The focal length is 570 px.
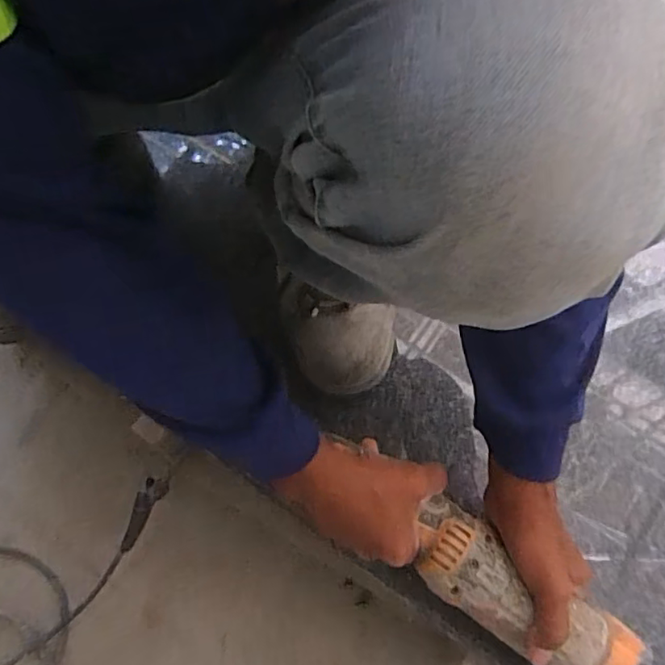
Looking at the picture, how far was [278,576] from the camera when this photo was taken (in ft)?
2.135

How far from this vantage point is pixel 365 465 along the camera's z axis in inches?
15.78

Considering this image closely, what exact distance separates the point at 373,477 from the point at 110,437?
410 millimetres

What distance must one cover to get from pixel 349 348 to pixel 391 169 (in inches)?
14.57

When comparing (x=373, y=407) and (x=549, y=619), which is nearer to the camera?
(x=549, y=619)

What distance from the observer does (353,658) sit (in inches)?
23.94

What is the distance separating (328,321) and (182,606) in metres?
0.370

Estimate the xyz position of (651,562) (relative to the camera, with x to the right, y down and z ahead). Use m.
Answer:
(0.296, 0.216, 0.517)

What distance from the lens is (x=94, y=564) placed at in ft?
2.023

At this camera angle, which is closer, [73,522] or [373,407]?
[373,407]

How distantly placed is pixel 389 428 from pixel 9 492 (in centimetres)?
46.1

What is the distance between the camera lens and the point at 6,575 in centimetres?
60.3

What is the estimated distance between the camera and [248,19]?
0.303 meters

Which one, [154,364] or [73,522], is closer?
[154,364]

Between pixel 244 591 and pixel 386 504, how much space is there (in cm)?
32.6

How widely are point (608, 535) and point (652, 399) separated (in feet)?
0.484

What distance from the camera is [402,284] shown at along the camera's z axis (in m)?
0.206

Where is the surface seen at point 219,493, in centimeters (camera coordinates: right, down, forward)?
(-13.8, 19.9, 67.4)

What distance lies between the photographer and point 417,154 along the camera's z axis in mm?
163

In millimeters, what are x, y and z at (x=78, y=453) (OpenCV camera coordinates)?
(-309, 150, 670)

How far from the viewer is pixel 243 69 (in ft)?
1.033

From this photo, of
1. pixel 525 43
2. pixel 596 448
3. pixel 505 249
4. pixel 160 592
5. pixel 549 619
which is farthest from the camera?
pixel 160 592

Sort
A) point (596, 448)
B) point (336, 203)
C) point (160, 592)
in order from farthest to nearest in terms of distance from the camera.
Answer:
point (160, 592) > point (596, 448) > point (336, 203)
